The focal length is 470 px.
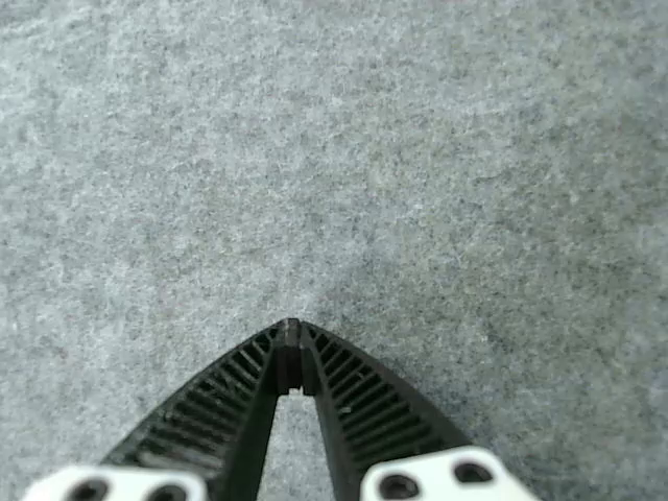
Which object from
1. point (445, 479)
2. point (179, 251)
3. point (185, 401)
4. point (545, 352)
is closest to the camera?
point (445, 479)

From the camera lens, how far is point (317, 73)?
0.144m

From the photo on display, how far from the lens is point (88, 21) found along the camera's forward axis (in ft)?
0.539

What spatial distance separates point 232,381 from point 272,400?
0.012 meters

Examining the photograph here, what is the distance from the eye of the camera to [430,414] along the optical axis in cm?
8.6

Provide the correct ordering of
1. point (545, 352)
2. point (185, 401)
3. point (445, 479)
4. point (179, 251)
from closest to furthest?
point (445, 479), point (185, 401), point (545, 352), point (179, 251)

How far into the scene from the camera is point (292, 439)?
0.138m

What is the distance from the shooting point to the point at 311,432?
0.448 ft

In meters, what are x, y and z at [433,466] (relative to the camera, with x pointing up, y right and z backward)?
(-0.033, 0.017, -0.072)

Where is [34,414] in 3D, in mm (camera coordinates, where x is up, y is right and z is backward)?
(-55, -94, -156)

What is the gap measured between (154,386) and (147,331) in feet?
0.056

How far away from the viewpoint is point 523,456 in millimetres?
124

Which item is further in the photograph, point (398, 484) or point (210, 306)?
point (210, 306)

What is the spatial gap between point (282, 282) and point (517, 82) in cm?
8.7

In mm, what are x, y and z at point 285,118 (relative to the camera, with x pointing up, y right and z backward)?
(39, -11, -145)

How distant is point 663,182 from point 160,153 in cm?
14.4

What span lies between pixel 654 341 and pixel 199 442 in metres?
0.112

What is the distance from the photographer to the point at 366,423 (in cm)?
8.5

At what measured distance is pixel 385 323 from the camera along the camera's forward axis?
134mm

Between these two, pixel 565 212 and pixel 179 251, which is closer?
pixel 565 212

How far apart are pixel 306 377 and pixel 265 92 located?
0.087 meters

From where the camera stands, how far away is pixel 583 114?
128 mm

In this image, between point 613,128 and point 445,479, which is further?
point 613,128
